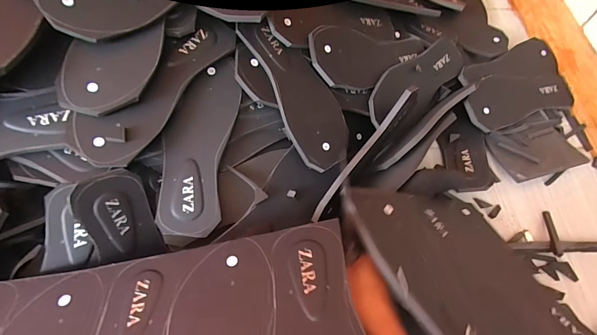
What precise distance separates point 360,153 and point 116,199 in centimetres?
31.8

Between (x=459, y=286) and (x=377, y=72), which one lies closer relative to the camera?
(x=459, y=286)

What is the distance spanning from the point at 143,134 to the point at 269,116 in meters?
0.17

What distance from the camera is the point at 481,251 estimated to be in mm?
425

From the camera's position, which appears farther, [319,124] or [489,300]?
[319,124]

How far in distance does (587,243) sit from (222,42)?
655mm

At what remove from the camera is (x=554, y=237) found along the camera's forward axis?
0.52 metres

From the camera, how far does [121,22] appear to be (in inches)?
15.30

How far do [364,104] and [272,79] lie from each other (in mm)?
164

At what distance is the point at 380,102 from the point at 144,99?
13.77 inches

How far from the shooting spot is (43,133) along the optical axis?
386 mm

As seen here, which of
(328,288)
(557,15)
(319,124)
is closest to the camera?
(328,288)

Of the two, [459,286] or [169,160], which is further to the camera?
[169,160]

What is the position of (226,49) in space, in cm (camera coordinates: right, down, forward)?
(-10.0, -16.5, 45.1)

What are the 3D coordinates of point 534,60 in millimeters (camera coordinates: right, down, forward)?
(493, -225, 674)

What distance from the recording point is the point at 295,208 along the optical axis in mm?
467

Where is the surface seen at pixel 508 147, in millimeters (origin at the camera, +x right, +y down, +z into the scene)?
(381, -37, 586)

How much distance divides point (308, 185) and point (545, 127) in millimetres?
496

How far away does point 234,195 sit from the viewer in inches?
17.81

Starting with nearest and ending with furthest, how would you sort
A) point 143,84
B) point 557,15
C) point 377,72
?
point 143,84, point 377,72, point 557,15

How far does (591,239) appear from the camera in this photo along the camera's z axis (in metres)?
0.53

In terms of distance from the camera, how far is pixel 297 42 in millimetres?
487

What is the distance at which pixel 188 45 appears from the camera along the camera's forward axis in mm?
435
